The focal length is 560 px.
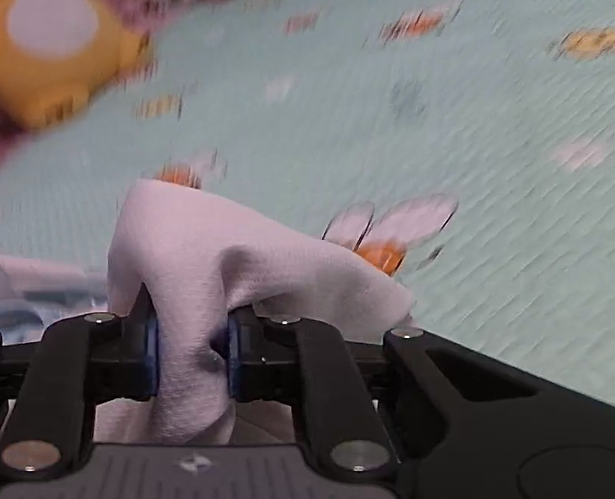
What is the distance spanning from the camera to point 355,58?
0.83 metres

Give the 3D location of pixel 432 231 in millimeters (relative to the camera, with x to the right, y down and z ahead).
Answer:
(105, -12, 460)

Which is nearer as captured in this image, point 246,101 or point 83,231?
point 83,231

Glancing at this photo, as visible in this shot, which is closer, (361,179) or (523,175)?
(523,175)

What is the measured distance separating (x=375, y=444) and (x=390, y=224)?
0.43m

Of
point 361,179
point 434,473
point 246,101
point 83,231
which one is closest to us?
point 434,473

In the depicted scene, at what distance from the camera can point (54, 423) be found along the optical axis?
6.3 centimetres

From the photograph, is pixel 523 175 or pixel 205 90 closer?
pixel 523 175

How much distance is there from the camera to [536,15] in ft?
2.40

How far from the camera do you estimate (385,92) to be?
0.70 m

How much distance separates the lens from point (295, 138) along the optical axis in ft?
2.21

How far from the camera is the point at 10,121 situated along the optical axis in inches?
43.29

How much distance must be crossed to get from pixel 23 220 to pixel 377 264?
0.54 meters

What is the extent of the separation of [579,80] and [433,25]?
1.110 feet

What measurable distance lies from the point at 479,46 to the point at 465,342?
0.51 m

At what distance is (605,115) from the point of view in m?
0.49

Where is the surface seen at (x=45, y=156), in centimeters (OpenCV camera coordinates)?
(-47.9, -16.5, 93.5)

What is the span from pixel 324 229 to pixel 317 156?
0.457ft

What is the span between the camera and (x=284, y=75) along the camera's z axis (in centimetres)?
86.8

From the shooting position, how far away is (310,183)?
58.6 centimetres

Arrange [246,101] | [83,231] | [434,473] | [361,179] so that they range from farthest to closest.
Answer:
1. [246,101]
2. [83,231]
3. [361,179]
4. [434,473]

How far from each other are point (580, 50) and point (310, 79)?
0.40 metres

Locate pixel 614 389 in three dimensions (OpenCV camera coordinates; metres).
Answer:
(0.184, 0.088, 0.289)
